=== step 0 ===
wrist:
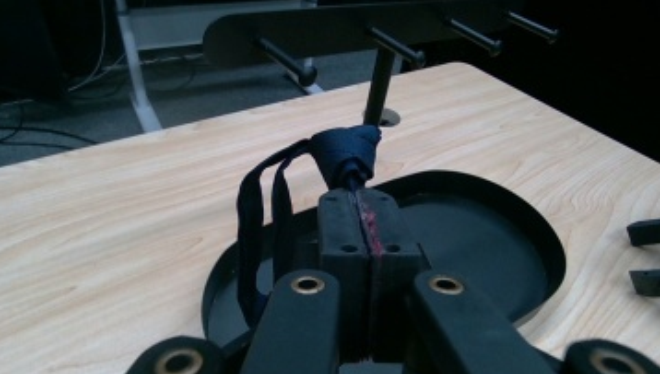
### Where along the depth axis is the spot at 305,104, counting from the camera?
Its depth is about 51.8cm.

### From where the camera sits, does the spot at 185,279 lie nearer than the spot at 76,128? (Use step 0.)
Yep

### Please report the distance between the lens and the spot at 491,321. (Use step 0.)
6.2cm or so.

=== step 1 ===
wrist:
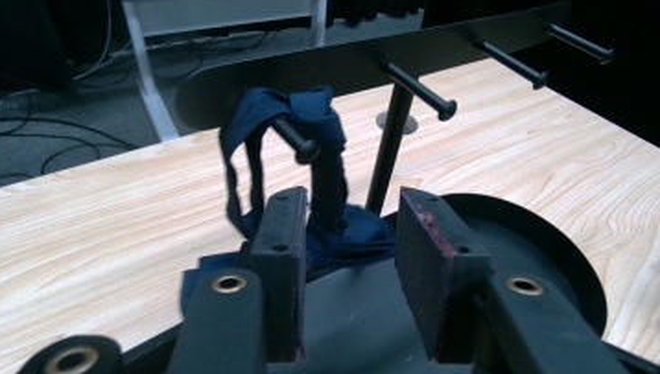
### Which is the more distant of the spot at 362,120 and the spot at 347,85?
It would be the spot at 362,120.

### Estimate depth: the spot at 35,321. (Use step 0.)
Around 26.0cm.

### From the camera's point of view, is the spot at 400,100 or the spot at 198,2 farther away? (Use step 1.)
The spot at 198,2 is the more distant one.

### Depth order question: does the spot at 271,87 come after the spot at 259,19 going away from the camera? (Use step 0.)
Yep

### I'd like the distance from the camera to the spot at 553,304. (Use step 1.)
The spot at 553,304 sits about 6.5cm away.

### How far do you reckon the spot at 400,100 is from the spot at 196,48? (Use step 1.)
I get 189.2cm.

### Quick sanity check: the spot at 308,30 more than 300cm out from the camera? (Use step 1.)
Nope

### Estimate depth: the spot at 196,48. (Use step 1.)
It's about 187.7cm away.

